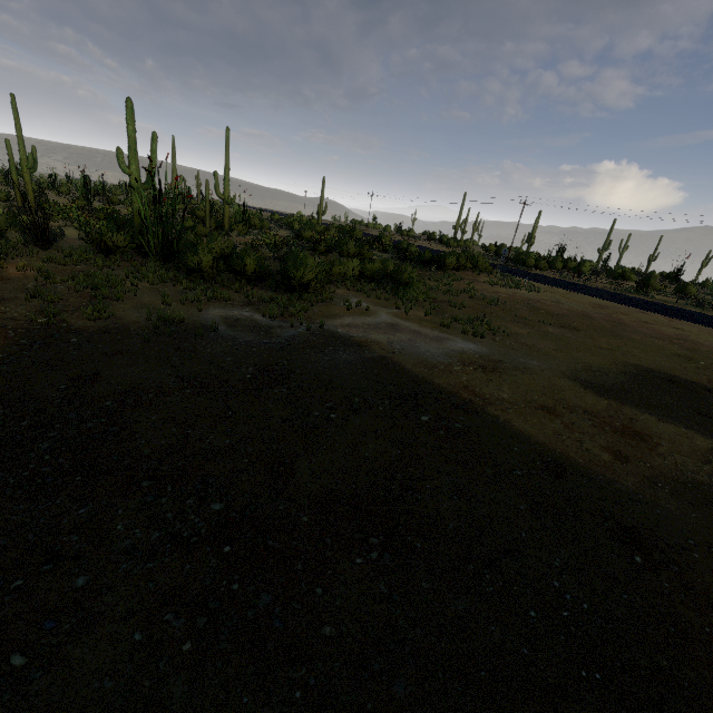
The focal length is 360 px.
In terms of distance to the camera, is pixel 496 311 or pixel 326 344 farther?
pixel 496 311

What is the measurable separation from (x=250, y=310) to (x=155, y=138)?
13.1 meters

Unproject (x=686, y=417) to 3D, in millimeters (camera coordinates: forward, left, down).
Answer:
(9742, -9027, 1659)

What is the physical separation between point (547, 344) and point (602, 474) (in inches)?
362

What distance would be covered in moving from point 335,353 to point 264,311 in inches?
160

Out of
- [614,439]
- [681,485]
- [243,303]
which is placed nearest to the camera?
[681,485]

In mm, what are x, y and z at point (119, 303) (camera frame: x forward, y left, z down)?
(12438, 8259, -1846)

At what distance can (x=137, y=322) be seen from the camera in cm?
1096

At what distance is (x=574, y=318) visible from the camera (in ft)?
68.0

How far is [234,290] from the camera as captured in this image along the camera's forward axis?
16.0 meters

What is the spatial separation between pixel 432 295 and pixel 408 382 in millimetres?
12250

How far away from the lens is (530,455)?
23.1ft

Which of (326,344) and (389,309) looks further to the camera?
(389,309)

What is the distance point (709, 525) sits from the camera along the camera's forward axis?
5773 mm

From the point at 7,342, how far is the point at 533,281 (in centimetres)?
3557

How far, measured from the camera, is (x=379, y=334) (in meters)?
13.2

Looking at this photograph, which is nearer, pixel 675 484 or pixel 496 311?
pixel 675 484

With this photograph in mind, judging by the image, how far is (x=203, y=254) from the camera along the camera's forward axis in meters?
16.3

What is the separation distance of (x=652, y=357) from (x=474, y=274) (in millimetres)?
18027

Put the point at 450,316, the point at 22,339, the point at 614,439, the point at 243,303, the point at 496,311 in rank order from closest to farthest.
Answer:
the point at 614,439, the point at 22,339, the point at 243,303, the point at 450,316, the point at 496,311

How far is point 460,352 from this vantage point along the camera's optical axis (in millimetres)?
12328

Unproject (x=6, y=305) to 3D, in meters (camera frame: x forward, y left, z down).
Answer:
(10.65, 10.47, -1.51)

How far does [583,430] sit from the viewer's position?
8.28 meters
